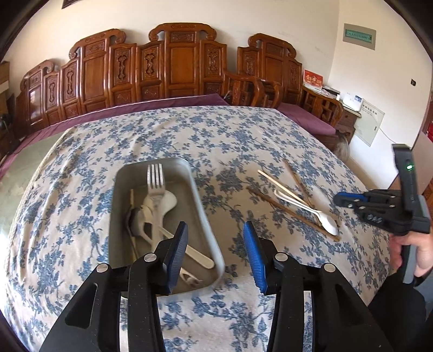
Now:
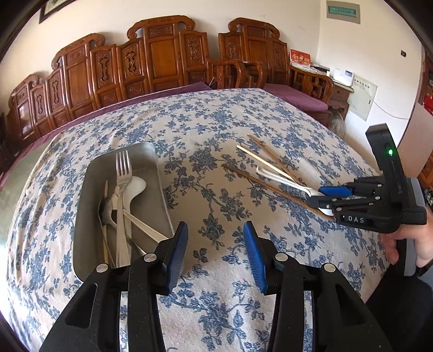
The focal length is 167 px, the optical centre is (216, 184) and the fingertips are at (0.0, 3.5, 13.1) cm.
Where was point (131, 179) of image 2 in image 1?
[164, 194]
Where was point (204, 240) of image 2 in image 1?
[234, 257]
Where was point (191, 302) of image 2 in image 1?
[223, 311]
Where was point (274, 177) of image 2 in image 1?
[292, 201]
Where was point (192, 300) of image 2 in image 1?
[223, 310]
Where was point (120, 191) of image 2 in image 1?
[153, 204]
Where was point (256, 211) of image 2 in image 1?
[278, 233]
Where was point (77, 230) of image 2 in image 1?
[110, 241]
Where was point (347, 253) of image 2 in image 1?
[348, 272]
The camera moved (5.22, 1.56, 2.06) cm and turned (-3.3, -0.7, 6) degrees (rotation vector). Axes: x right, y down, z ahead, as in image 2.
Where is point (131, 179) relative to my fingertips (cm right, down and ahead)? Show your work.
Match in image 1: (164, 194)
Lens distortion: too large to triangulate
Depth by eye ≈ 22.5 cm
Right of the camera ≈ -12.6 cm
Down from the camera ≈ -0.7 cm
From the fingertips = (right, down, depth) - fingertips = (-12.6, -0.7, 22.5) - (0.0, 3.5, 13.1) = (-12.6, -4.2, 9.4) cm
Would the fingertips close on that exact spot? no
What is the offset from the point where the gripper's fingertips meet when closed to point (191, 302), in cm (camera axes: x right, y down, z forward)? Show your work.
Match in image 1: (223, 311)
Lens distortion: too large to triangulate
Depth by eye ≈ 14.5 cm
Right of the camera ≈ -2.6 cm
Down from the camera ≈ 12.6 cm
From the fingertips = (right, down, depth) - fingertips = (-2.6, 12.6, 14.5) - (0.0, 3.5, 13.1) = (-2.6, 9.1, 1.4) cm
Would the fingertips close on that exact spot? no
